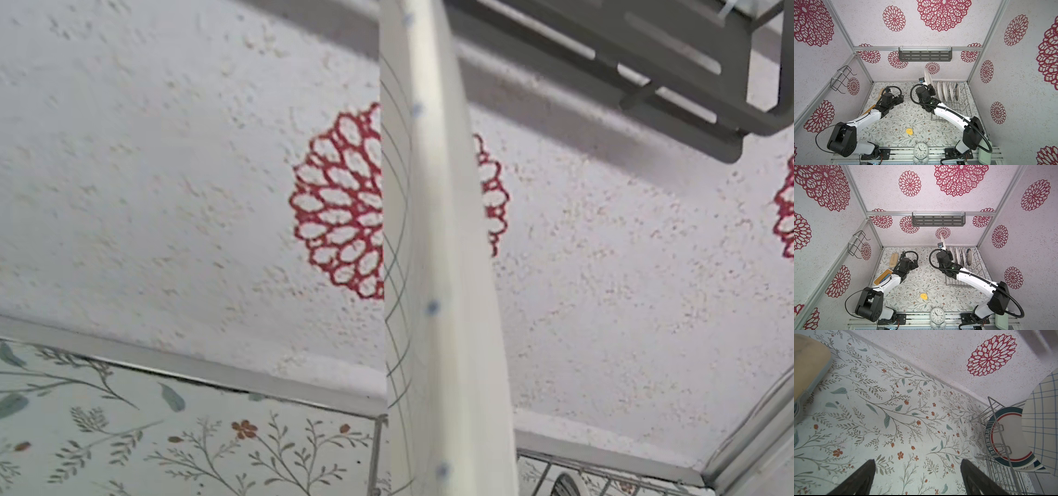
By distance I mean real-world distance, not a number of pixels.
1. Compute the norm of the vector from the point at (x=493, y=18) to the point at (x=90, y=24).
Approximately 26.1 centimetres
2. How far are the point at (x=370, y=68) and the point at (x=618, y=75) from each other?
Approximately 17.7 centimetres
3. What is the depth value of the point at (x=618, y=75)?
Approximately 35.2 centimetres
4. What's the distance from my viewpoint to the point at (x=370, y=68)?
Approximately 45.8 centimetres
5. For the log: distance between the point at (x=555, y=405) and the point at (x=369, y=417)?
Approximately 19.7 centimetres
